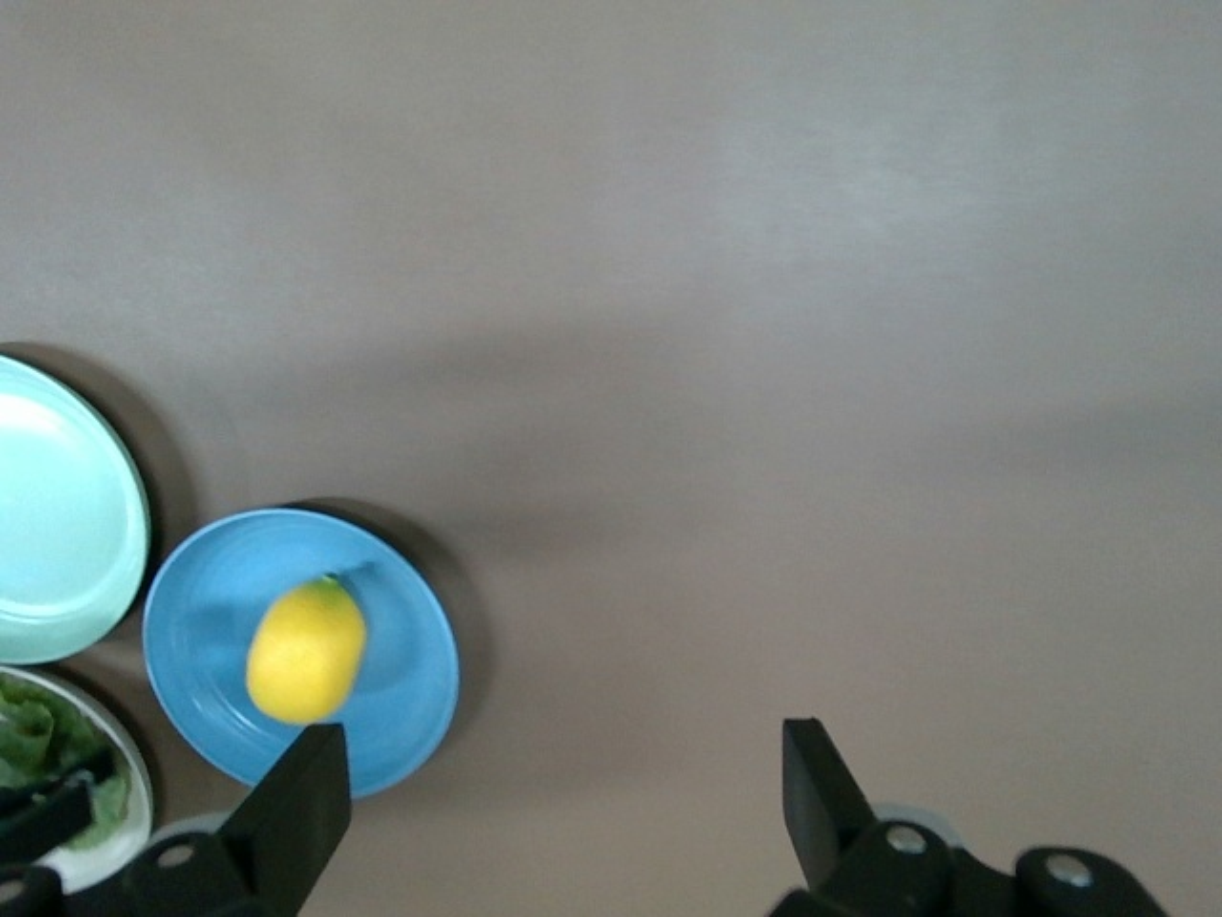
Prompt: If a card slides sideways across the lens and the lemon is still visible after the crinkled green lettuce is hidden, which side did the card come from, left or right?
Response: Left.

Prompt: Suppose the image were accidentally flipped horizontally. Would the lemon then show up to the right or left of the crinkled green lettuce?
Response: Left.

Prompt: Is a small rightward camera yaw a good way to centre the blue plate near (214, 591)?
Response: No.

